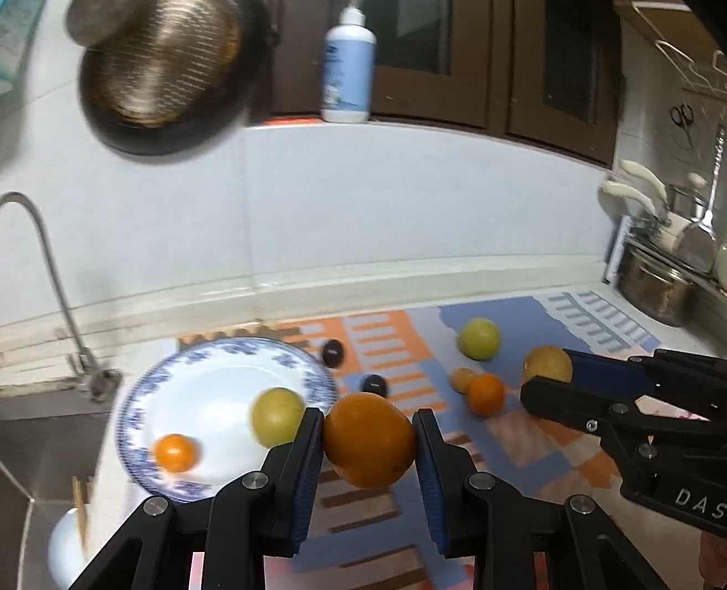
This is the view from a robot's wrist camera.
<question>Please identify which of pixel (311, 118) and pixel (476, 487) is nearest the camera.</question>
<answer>pixel (476, 487)</answer>
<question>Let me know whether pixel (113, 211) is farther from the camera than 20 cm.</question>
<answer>yes</answer>
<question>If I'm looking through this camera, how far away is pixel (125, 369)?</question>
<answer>~33.2 cm</answer>
